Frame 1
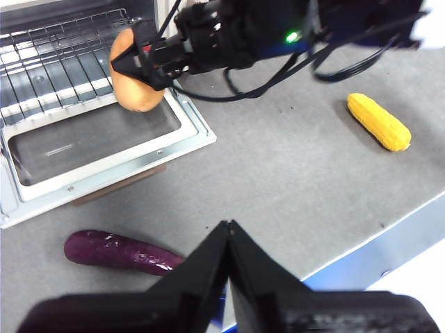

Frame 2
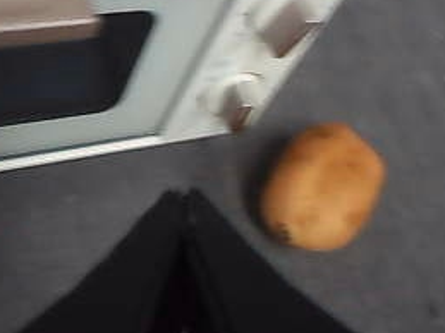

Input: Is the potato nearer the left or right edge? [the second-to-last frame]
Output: Left.
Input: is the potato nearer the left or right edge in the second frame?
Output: Right.
